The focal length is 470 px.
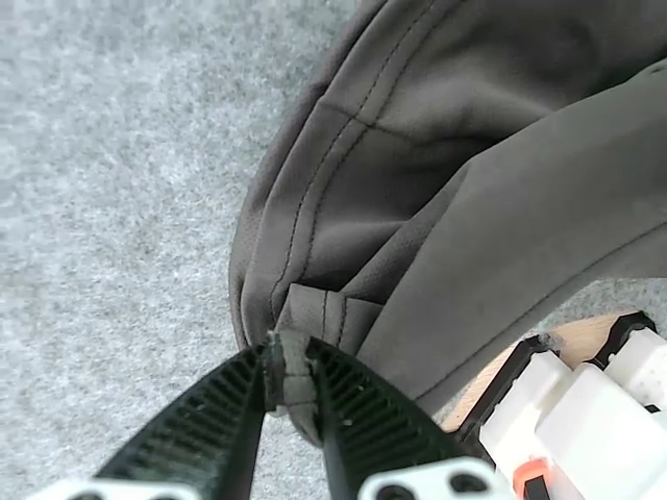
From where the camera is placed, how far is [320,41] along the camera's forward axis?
13.6 centimetres

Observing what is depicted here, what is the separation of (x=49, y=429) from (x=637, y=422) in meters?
0.236

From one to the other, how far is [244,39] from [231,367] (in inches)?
3.47

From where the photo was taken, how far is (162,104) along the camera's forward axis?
0.446ft

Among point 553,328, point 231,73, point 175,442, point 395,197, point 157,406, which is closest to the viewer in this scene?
point 175,442

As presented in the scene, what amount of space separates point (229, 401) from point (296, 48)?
0.097 meters

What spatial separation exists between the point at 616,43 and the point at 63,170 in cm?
17.9

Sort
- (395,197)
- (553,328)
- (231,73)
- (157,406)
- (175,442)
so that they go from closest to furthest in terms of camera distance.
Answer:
(175,442), (231,73), (395,197), (157,406), (553,328)

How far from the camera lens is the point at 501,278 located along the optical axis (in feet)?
0.451

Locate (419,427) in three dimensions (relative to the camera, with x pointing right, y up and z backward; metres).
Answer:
(0.018, -0.034, -0.088)

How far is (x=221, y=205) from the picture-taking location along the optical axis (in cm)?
15.4

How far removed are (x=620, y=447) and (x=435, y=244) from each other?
5.29 inches

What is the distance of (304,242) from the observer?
0.497ft

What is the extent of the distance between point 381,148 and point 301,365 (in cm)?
7.6

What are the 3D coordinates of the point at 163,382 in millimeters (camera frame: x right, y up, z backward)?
(-62, -53, -184)

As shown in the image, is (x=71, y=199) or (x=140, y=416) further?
(x=140, y=416)

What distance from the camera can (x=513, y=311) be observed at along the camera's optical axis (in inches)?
5.35

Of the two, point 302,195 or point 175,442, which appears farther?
point 302,195

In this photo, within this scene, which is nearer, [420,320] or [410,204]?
[420,320]

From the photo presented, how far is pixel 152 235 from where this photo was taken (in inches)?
6.08

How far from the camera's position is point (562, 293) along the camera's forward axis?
0.444 feet

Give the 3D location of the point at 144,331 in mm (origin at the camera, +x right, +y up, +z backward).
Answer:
(-64, -31, -171)

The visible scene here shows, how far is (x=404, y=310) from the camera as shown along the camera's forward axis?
0.452ft
